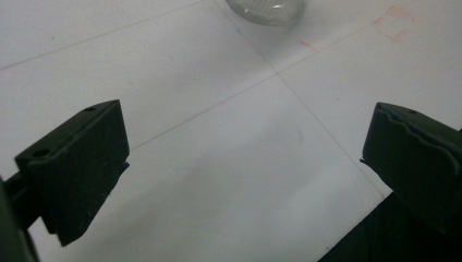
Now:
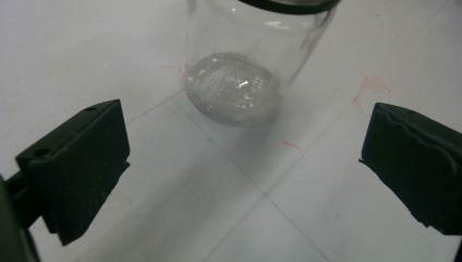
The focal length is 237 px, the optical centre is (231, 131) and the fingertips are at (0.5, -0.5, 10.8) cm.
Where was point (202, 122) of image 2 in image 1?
[233, 17]
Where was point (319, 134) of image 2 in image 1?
[334, 41]
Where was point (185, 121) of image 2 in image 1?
[220, 15]
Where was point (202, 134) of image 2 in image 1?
[232, 25]
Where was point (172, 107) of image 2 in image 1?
[211, 4]
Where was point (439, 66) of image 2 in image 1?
out of view
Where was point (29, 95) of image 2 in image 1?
out of view
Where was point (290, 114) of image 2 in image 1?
[310, 22]
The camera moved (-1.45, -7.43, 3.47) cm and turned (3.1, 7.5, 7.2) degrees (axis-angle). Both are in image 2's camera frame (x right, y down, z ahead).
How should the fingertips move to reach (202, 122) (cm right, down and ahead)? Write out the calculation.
Same point in image 1: (233, 17)
Lens distortion: small
Corrected for the turn = (233, 17) rotated by (-3.1, -7.5, -7.2) degrees = (189, 34)
Disparity in y = 34 - 122 = -88 px
Pixels from centre = 34 - 131 = -97 px
Depth = (focal length * move down - pixels from centre * move ahead) / disparity = (237 * (-7.43) - (-97) * 3.47) / (-88) = (-1760.91 - (-336.59)) / (-88) = -1424.32 / (-88) = 16.2 cm
Right of the camera = (x - centre x) * depth / focal length = (202 - 231) * 16.2 / 237 = -2.0 cm
Down from the camera = (y - centre y) * depth / focal length = (122 - 131) * 16.2 / 237 = -0.6 cm
Offset = (right, down, depth) - fingertips = (-2.0, -0.6, 16.2) - (0.5, -0.5, 10.8) = (-2.5, -0.1, 5.4) cm
If I closed now, would that point be between the fingertips? no
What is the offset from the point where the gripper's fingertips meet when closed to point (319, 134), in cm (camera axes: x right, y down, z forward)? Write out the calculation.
Same point in image 1: (334, 41)
Lens distortion: small
Corrected for the turn = (334, 41) rotated by (-3.1, -7.5, -7.2) degrees = (287, 49)
Disparity in y = 49 - 134 = -85 px
Pixels from centre = 49 - 131 = -82 px
Depth = (focal length * move down - pixels from centre * move ahead) / disparity = (237 * (-7.43) - (-82) * 3.47) / (-85) = (-1760.91 - (-284.54)) / (-85) = -1476.37 / (-85) = 17.4 cm
Right of the camera = (x - centre x) * depth / focal length = (319 - 231) * 17.4 / 237 = 6.5 cm
Down from the camera = (y - centre y) * depth / focal length = (134 - 131) * 17.4 / 237 = 0.2 cm
Offset = (right, down, depth) - fingertips = (6.5, 0.2, 17.4) - (0.5, -0.5, 10.8) = (6.0, 0.7, 6.6) cm
If I closed now, would that point be between the fingertips? no
